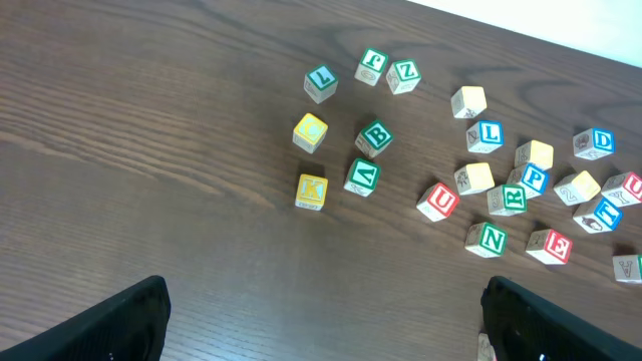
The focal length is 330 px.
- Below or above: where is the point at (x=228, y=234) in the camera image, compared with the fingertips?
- In the camera image, the point at (x=228, y=234) is above the fingertips.
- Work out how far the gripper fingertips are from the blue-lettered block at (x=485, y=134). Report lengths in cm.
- Around 37.2cm to the blue-lettered block at (x=485, y=134).
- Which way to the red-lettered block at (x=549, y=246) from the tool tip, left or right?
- Right, as far as I can tell.
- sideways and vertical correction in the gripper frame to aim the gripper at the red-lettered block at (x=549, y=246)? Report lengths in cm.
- Move 25.7cm right and 15.6cm down.
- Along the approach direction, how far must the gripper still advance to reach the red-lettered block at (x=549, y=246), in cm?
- It's 22.7cm.
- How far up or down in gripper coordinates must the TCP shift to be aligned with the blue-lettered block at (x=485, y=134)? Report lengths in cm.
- Shift 5.2cm down.
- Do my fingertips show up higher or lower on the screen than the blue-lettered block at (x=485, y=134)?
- In the image, the fingertips appear lower than the blue-lettered block at (x=485, y=134).
